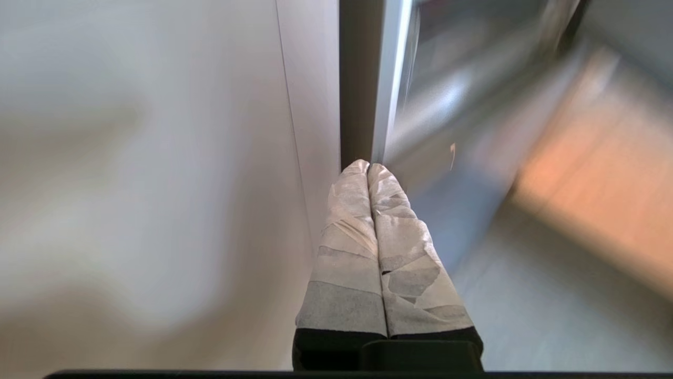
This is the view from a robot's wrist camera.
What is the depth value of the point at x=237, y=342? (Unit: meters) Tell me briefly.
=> Around 0.562 m.
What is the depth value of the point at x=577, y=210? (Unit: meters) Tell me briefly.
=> Around 1.373 m.
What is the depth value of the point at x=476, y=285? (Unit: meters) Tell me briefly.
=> Around 1.198 m.
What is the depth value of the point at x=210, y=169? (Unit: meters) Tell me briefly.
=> Around 0.315 m.
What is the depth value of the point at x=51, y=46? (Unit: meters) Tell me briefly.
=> Around 0.189 m.
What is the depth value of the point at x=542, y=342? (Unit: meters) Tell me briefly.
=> Around 1.075 m.
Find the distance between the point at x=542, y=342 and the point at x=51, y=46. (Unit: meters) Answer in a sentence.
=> They're about 1.324 m apart.
